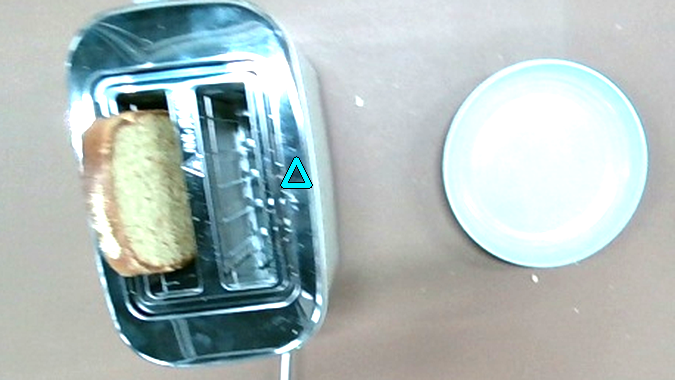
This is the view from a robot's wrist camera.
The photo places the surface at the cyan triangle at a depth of 15.2 inches.
